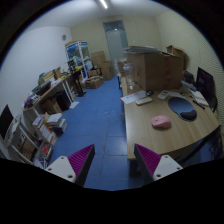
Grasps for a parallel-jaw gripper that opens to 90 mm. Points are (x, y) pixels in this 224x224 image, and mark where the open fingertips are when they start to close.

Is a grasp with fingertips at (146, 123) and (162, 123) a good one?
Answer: No

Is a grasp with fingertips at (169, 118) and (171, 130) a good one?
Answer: No

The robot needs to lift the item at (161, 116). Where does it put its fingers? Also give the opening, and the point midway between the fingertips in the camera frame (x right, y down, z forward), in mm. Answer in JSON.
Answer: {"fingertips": [[152, 117], [156, 130]], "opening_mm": 87, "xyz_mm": [210, 57, 397]}

